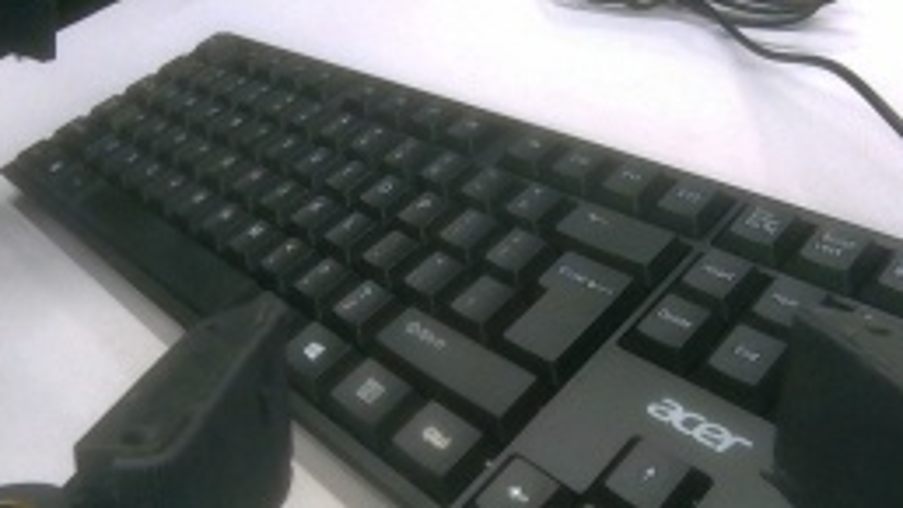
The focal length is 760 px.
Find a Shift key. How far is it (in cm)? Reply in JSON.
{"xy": [477, 380], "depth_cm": 18.3}
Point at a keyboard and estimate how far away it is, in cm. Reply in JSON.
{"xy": [544, 289], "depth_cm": 20.0}
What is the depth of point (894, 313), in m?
0.172
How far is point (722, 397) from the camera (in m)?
0.168
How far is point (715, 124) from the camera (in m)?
0.273
